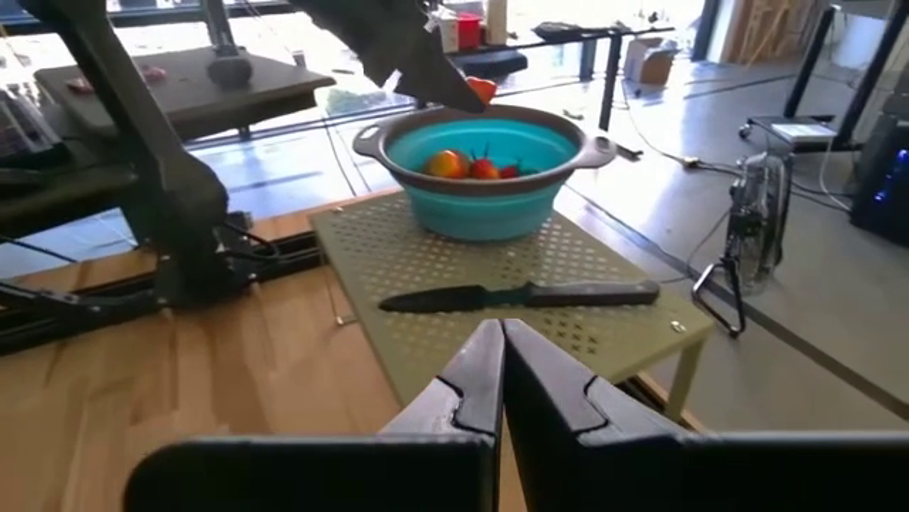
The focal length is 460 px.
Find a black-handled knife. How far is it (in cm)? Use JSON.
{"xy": [472, 297], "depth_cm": 35.7}
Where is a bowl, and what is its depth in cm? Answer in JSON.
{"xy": [477, 211], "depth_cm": 38.3}
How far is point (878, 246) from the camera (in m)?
2.197
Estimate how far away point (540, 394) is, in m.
0.071
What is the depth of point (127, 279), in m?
0.630
